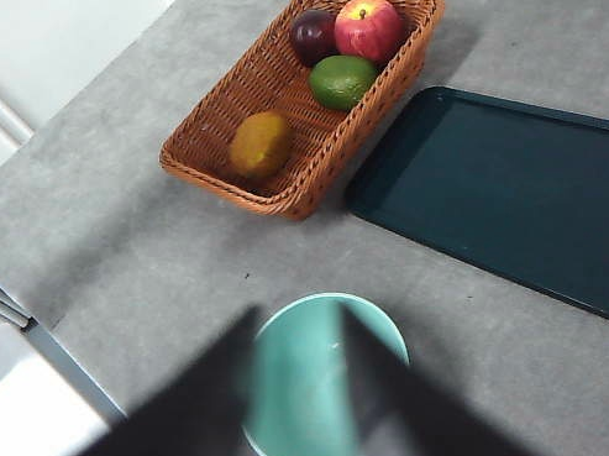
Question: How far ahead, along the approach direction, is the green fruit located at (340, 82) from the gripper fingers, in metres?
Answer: About 0.434 m

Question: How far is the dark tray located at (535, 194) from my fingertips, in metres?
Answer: About 0.373 m

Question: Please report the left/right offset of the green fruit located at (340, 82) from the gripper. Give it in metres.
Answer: Right by 0.042 m

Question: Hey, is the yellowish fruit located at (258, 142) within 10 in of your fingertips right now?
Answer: No

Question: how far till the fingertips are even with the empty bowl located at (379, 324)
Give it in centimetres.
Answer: About 22.2 cm

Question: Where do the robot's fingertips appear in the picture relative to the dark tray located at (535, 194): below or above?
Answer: Below

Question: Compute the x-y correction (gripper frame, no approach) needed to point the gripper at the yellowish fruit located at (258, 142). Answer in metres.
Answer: Left by 0.036 m, then down by 0.082 m

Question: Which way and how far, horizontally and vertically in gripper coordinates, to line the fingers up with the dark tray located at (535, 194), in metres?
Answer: Right by 0.190 m, then down by 0.095 m

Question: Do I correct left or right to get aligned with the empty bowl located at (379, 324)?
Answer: Right

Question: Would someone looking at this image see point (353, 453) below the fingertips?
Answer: Yes

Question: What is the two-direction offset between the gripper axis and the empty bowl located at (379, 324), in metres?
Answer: Right by 0.057 m, then down by 0.157 m

